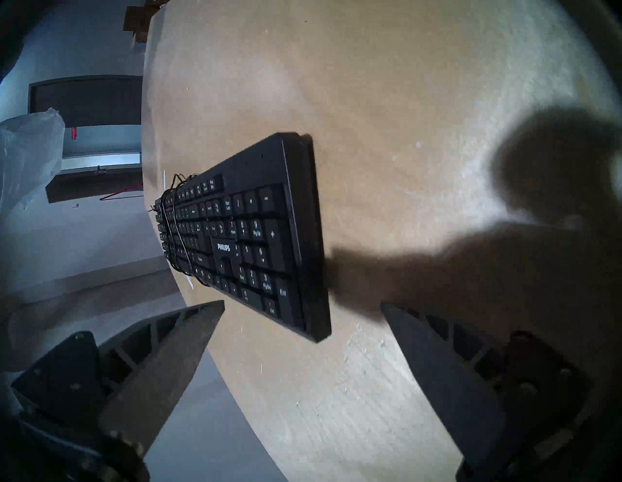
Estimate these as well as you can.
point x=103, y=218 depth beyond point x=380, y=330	2123 mm
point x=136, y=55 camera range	2707 mm
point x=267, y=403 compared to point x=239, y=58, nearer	point x=239, y=58
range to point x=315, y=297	150 mm
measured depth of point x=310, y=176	142 mm
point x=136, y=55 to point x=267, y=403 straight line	4438 mm
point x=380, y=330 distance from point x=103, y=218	3080 mm
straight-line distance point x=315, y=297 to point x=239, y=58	209 mm
